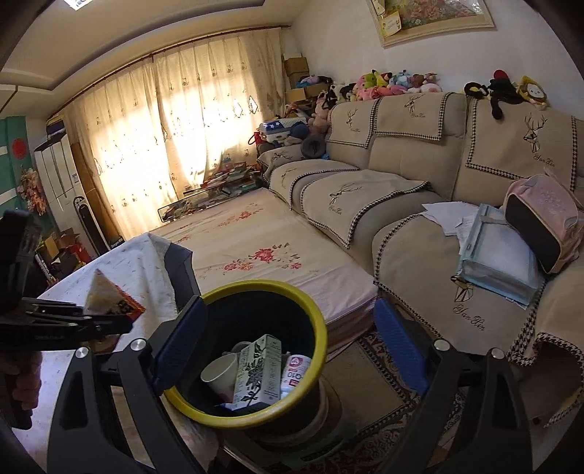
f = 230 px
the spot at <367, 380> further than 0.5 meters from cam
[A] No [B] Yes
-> B
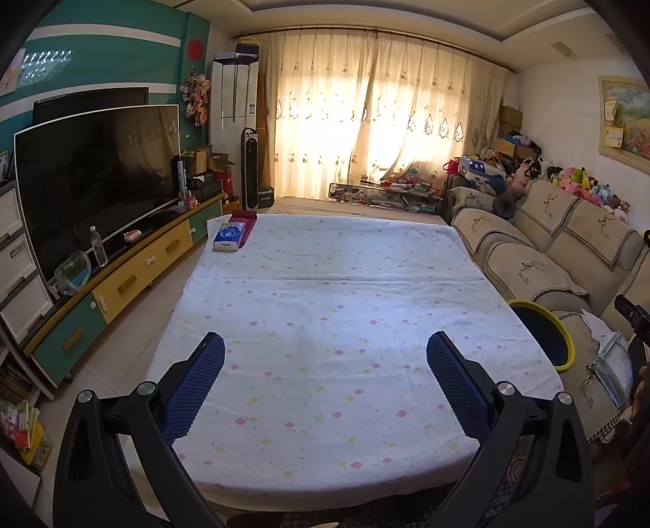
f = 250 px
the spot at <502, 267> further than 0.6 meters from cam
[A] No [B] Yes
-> B
